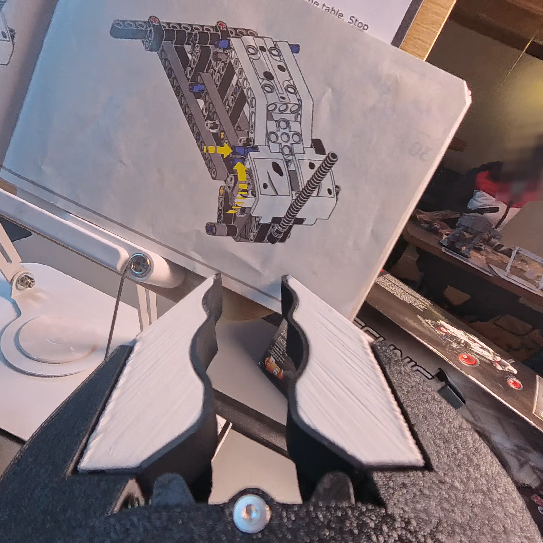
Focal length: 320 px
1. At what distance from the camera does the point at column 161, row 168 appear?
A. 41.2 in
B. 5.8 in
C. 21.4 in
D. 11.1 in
B
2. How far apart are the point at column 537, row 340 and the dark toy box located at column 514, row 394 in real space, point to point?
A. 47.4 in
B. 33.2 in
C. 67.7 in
C
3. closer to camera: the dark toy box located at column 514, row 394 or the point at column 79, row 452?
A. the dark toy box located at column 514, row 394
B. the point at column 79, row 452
B
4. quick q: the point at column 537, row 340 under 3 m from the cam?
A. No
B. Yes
B
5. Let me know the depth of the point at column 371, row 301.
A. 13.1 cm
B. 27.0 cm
B
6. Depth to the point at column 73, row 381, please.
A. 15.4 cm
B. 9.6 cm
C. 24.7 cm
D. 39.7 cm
C
